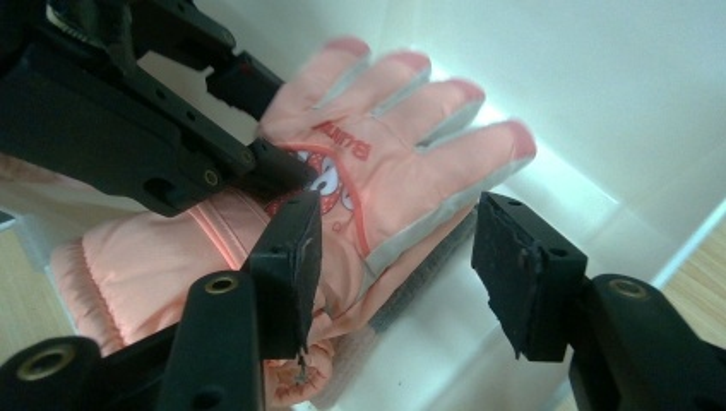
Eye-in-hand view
From the lens, the glove at [386, 144] is about 153 millimeters away.
Along the optical axis, the spot at [387, 19] is offset behind the spot at [242, 57] by 120 millimeters.
The estimated depth of the spot at [632, 250] from the camera is 238 millimeters.
